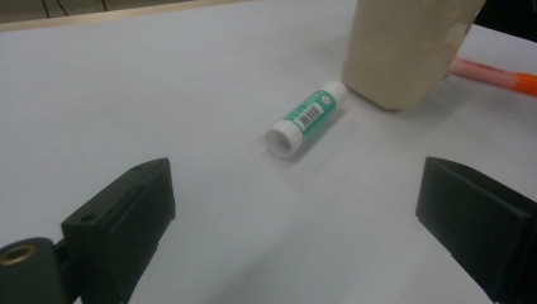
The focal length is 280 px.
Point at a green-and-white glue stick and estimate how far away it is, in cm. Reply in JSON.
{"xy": [285, 136], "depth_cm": 19.3}
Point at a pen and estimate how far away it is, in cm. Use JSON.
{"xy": [517, 81], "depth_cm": 31.9}
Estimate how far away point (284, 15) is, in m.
0.438
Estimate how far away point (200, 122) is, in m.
0.230
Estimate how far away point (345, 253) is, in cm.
15.7
